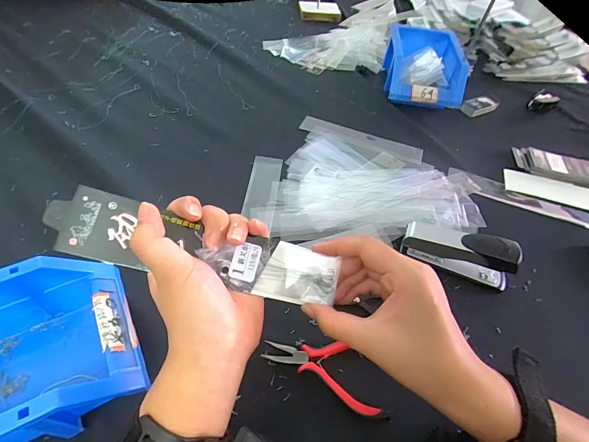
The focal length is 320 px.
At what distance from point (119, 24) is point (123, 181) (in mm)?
492

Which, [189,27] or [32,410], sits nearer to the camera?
[32,410]

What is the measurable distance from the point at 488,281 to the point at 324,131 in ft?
1.05

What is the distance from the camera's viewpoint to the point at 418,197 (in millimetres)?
444

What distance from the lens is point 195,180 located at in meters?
0.44

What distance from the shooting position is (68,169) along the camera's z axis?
42.6 cm

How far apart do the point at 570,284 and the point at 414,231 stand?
0.30 m

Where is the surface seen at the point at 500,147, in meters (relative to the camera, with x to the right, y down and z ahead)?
(0.336, -0.120, 0.528)

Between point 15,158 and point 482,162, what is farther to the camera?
point 482,162

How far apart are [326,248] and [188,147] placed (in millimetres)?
315

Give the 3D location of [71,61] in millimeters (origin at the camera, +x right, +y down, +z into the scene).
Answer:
(-411, -293, 596)

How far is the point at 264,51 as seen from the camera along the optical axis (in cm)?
69.6

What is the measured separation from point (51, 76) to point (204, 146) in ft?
1.05

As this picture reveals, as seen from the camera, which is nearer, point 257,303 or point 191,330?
point 191,330

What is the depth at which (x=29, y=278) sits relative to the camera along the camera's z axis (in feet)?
0.87

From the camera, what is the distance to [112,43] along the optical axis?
65.4 centimetres

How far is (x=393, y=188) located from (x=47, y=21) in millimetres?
794

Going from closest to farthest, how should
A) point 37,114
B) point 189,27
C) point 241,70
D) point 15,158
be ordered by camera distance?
point 15,158
point 37,114
point 241,70
point 189,27

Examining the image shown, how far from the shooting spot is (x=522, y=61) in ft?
2.36

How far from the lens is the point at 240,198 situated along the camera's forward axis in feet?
1.41

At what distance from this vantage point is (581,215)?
19.36 inches

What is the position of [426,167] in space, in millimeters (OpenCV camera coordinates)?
(201, -82, 494)

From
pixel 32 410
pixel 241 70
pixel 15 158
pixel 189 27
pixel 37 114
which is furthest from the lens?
pixel 189 27
